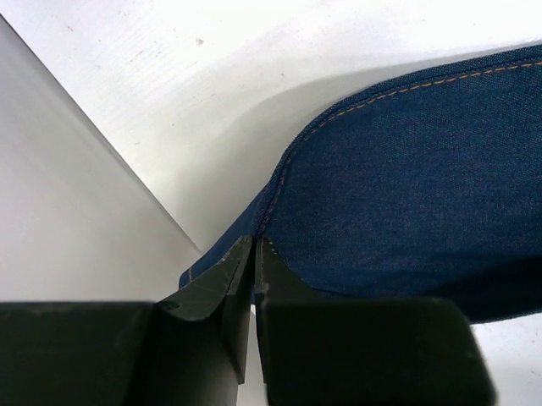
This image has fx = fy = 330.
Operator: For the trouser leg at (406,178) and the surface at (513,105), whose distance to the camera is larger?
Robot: The trouser leg at (406,178)
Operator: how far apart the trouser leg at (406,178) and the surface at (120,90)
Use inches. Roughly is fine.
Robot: Roughly 7 inches
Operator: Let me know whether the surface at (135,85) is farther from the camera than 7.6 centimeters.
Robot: Yes
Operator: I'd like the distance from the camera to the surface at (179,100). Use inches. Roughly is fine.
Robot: Roughly 7 inches
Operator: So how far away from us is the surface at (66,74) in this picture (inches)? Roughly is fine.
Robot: Roughly 8 inches
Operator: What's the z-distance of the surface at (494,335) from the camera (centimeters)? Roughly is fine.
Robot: Roughly 21 centimeters
